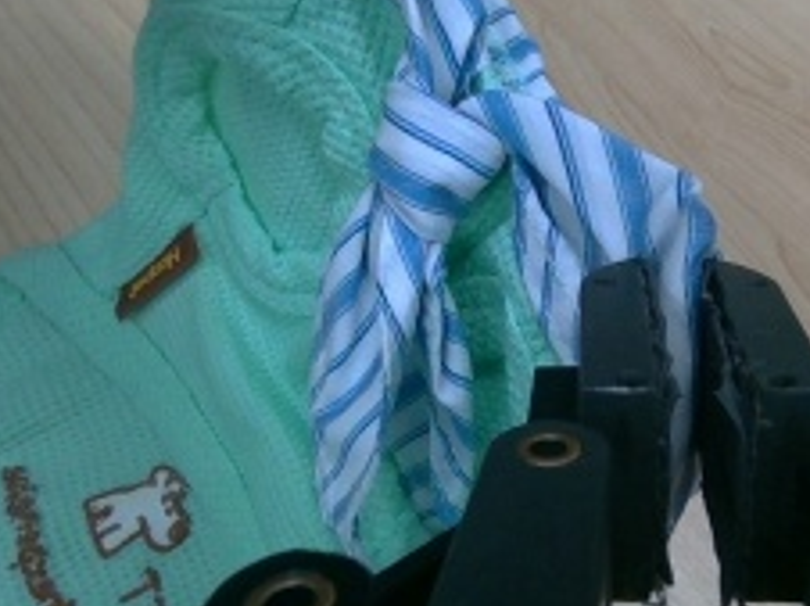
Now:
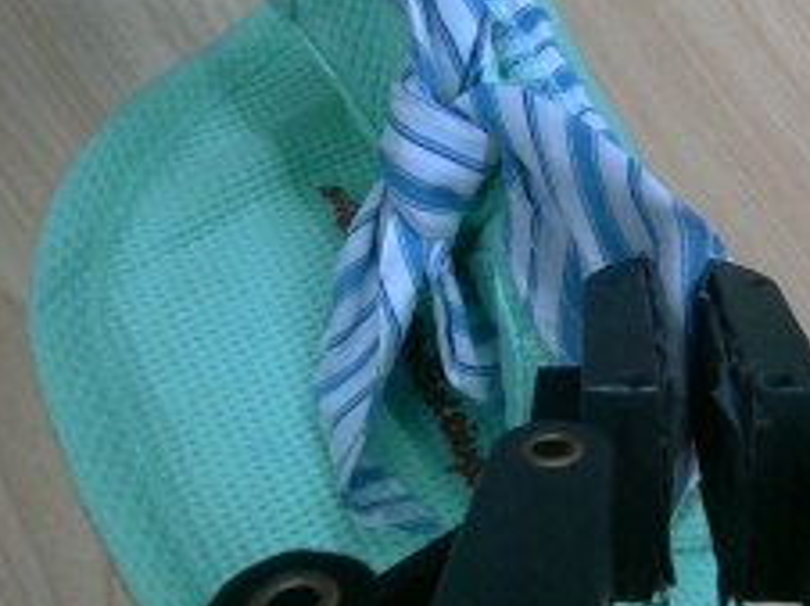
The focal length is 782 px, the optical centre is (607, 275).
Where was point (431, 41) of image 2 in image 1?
moved
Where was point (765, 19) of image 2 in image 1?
[595, 117]
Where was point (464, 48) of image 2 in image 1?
moved
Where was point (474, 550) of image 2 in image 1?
on the gripper
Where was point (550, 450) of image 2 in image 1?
on the gripper
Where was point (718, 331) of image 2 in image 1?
on the gripper
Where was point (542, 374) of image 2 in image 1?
on the gripper
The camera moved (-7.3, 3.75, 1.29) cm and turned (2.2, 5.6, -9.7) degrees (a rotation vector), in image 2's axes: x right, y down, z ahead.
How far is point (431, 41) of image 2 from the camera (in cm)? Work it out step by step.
In image 1: it moved, so can't triangulate
Estimated depth ≈ 10.7 cm
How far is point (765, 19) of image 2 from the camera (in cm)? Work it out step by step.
In image 1: (595, 117)
Lens distortion: small
With the camera's turn undone = (595, 117) rotated by (-2.2, -5.6, 9.7) degrees = (543, 141)
Shift in x = 543 − 765 = -222 px
Pixels from centre = 543 − 607 = -64 px
Depth = (focal length × move right − pixels from centre × move ahead) / shift = (782 × (-7.3) − (-64) × 1.29) / (-222) = (-5708.6 − (-82.56)) / (-222) = -5626.04 / (-222) = 25.3 cm
